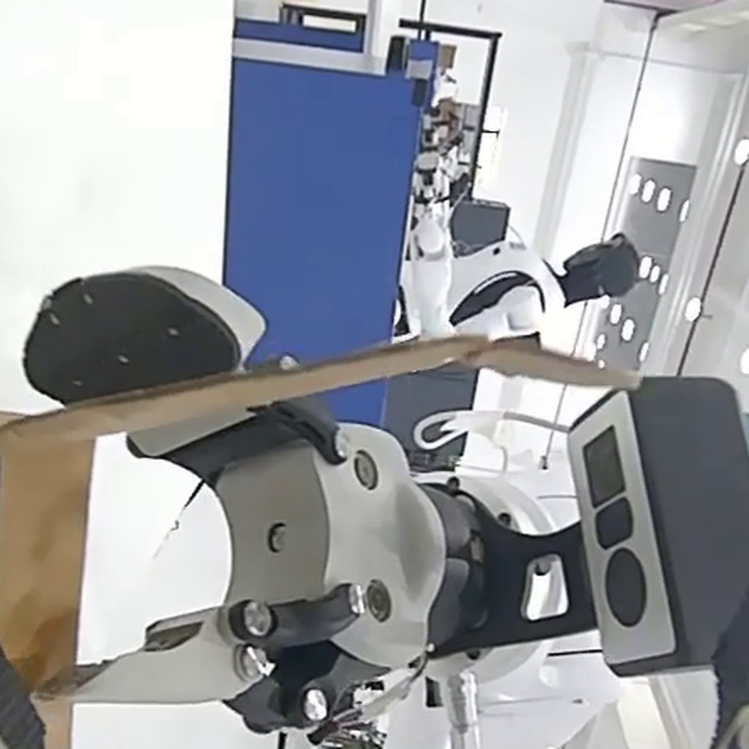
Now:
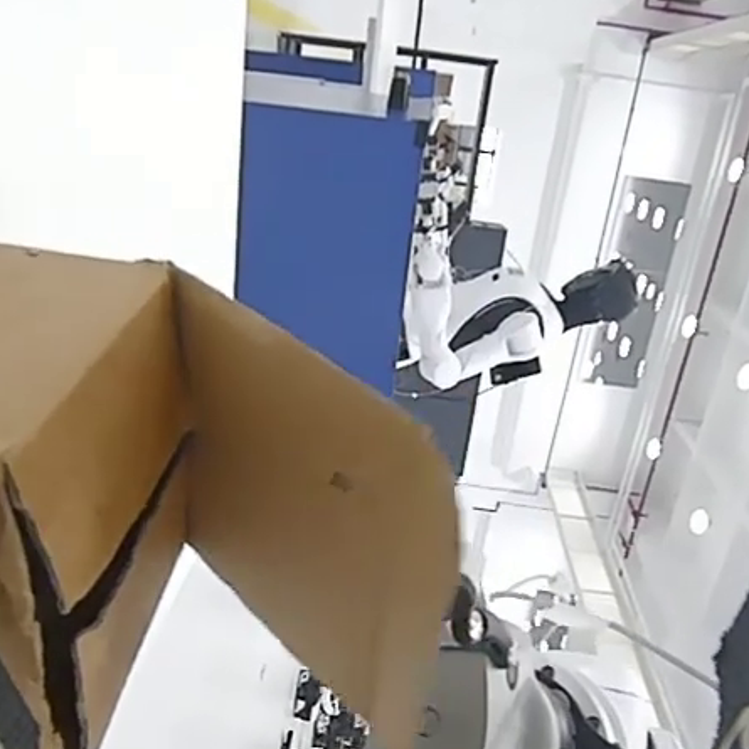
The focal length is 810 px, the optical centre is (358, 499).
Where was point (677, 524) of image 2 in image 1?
hidden
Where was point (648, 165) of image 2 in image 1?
[654, 146]
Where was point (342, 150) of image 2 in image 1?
[337, 106]
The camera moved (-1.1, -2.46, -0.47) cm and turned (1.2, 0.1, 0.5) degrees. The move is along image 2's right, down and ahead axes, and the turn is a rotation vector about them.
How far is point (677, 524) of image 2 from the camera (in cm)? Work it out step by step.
Same point in image 1: hidden, so can't triangulate
Depth by eye ≈ 745.5 cm
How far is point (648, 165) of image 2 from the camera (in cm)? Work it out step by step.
Same point in image 1: (654, 146)
Lens distortion: small
Corrected for the turn = (654, 146) rotated by (-1.2, -0.1, -0.5) degrees = (647, 164)
Shift in x = 647 − 648 = -1 px, too small to triangulate
Depth by eye ≈ 697.2 cm
